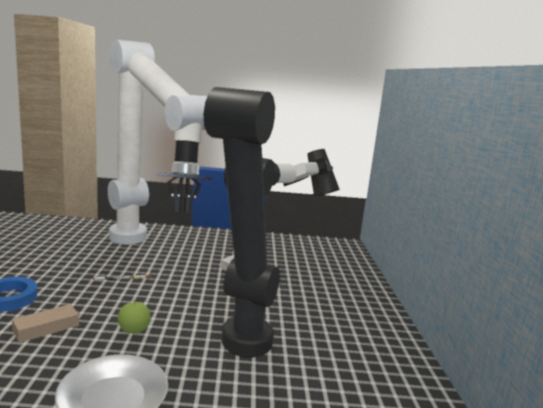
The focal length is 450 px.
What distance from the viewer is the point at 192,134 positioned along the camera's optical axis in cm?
105.2

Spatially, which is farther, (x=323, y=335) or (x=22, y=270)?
(x=22, y=270)

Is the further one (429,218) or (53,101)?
(53,101)

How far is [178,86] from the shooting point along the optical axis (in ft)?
3.57

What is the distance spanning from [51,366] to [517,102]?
85.6cm

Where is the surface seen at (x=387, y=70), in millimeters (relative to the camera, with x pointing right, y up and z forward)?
(343, 398, 1369)

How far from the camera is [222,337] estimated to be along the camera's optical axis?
85.8 cm

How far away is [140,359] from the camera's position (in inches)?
30.08

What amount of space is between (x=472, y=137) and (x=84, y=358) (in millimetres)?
790

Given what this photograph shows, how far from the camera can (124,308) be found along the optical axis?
0.85 m

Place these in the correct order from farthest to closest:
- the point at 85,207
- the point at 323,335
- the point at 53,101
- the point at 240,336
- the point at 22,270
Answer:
the point at 85,207, the point at 53,101, the point at 22,270, the point at 323,335, the point at 240,336

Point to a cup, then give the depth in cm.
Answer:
(325,180), 114.5 cm

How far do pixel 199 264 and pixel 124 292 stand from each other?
23.9 centimetres

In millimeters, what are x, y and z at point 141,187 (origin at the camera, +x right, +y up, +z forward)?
(-378, 49, 1280)

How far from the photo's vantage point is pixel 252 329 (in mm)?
839

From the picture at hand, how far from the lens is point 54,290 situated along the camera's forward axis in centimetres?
99.1

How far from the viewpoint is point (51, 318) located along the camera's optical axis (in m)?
0.84

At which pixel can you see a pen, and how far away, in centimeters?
(121, 277), 107.4 centimeters

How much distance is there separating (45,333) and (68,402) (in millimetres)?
216
